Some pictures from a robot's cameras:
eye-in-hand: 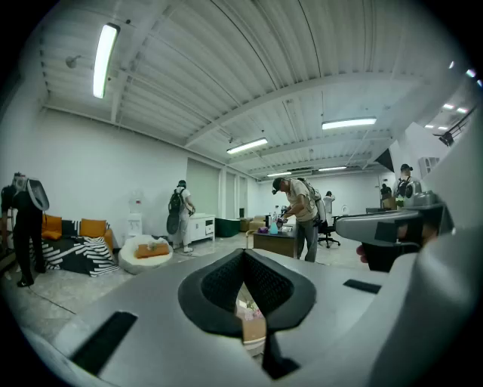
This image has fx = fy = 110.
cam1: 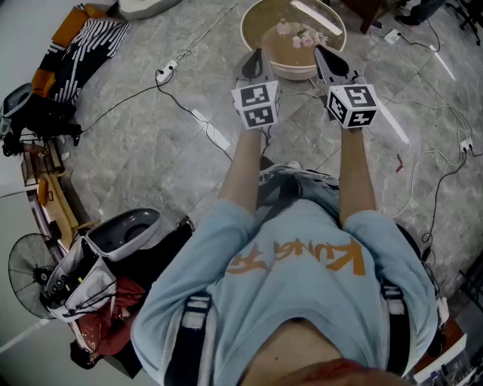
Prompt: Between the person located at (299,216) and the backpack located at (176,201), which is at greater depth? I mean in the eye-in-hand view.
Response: backpack

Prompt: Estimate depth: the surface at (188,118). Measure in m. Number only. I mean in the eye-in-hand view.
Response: 2.04

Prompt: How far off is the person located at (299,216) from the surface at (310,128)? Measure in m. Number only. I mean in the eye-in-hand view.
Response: 2.22

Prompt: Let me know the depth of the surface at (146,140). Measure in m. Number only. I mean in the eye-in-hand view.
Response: 2.13

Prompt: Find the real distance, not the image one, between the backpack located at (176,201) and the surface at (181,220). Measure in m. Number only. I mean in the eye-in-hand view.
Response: 0.41

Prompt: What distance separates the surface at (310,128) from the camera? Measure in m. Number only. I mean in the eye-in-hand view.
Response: 2.31

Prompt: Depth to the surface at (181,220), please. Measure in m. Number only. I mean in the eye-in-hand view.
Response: 2.27

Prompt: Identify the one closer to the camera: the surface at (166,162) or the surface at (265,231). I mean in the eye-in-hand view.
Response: surface at (265,231)

